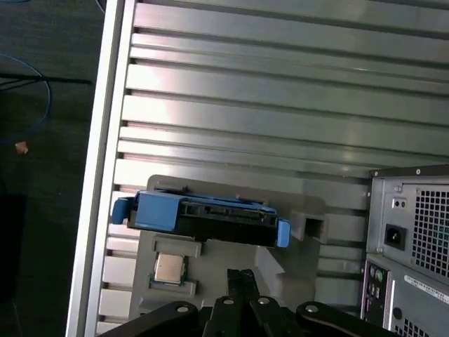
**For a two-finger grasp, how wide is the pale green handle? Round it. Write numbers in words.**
not in this picture

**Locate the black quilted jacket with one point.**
no black quilted jacket in view

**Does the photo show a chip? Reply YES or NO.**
YES

